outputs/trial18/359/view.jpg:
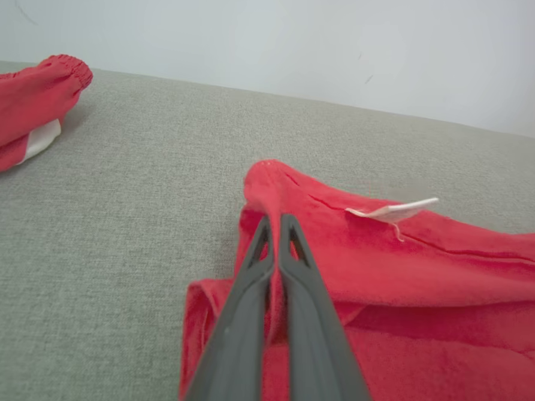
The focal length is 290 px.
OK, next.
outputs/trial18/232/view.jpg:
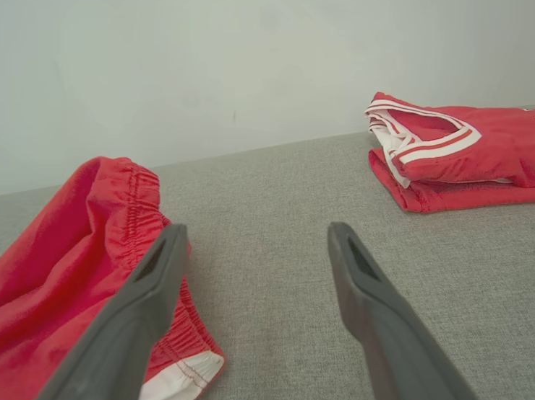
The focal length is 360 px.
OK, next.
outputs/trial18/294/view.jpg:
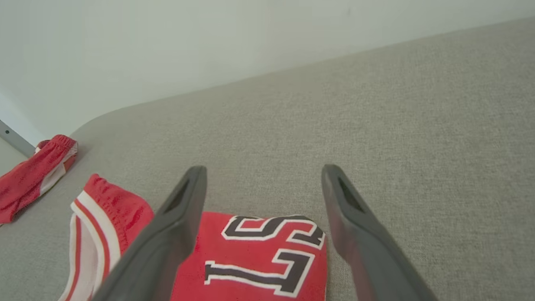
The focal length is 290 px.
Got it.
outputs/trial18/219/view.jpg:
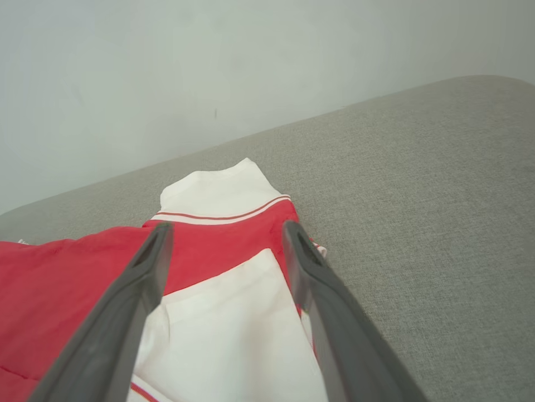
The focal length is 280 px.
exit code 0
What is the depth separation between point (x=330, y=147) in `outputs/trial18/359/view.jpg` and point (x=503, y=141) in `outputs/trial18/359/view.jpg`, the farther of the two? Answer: Approximately 14.6 cm.
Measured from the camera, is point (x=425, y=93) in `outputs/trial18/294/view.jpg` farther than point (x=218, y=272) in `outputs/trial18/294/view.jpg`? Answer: yes
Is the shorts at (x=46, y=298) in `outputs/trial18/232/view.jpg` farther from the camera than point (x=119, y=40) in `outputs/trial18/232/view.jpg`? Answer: no
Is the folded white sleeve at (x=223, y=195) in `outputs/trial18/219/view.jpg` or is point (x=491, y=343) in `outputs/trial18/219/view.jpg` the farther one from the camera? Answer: Probably the folded white sleeve at (x=223, y=195) in `outputs/trial18/219/view.jpg`.
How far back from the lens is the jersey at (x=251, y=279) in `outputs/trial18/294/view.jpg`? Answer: About 15.8 cm from the camera.
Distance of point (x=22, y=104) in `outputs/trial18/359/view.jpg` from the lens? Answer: About 16.2 cm from the camera.
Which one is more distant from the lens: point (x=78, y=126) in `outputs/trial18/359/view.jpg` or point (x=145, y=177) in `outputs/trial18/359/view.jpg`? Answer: That's point (x=78, y=126) in `outputs/trial18/359/view.jpg`.
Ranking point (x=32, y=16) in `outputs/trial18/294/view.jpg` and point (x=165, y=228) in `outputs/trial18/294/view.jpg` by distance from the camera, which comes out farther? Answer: Point (x=32, y=16) in `outputs/trial18/294/view.jpg`.
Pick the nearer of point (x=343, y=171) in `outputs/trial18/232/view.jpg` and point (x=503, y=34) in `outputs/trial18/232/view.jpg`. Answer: The nearer one is point (x=343, y=171) in `outputs/trial18/232/view.jpg`.
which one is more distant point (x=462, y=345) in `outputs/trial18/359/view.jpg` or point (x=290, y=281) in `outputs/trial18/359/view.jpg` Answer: point (x=462, y=345) in `outputs/trial18/359/view.jpg`
